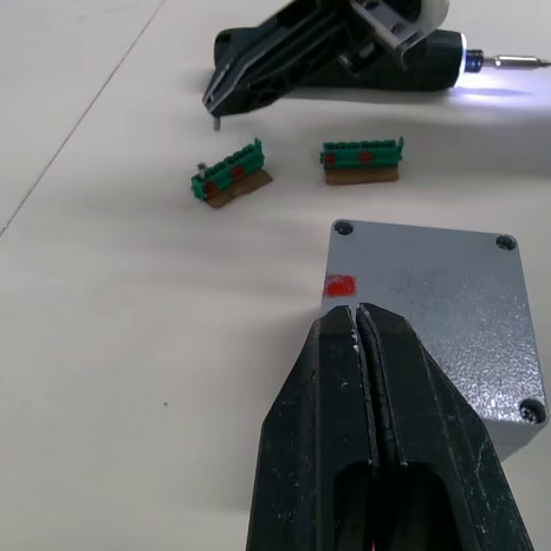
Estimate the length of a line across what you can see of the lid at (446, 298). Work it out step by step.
Real size ≈ 8.2 cm
Endpoints: (349, 220), (541, 375)
Size in pixels = √((541 - 349)² + (375 - 220)²) = 247 px
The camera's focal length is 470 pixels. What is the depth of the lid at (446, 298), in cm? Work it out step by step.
Distance from the camera = focal length × real size / size in pixels = 470 × 8.2 / 247 = 15.6 cm
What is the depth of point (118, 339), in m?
0.197
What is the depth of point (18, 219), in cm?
24.3
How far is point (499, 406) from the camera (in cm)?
12.7
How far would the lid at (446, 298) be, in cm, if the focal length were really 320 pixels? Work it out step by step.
Distance from the camera = focal length × real size / size in pixels = 320 × 8.2 / 247 = 10.6 cm
